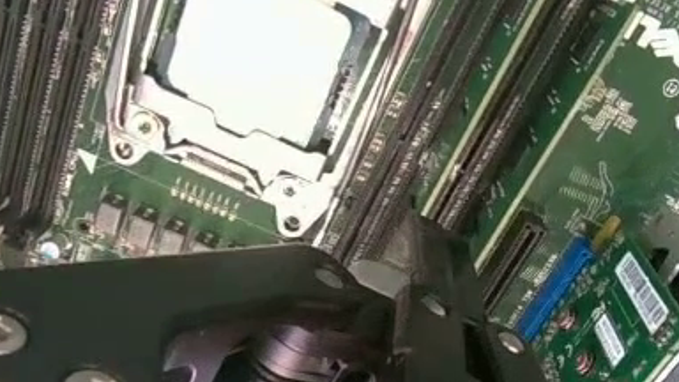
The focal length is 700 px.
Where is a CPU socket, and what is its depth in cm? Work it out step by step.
Pixel: (262, 45)
Opposite edges: (120, 20), (397, 80)
Apparent span = sqrt((397 - 120)^2 + (80 - 20)^2) = 283 px
True span ≈ 7.9 cm
Depth = focal length * true span / apparent span = 700 * 7.9 / 283 = 19.5 cm
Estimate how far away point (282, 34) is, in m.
0.190
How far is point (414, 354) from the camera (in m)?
0.105
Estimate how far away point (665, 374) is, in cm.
16.6
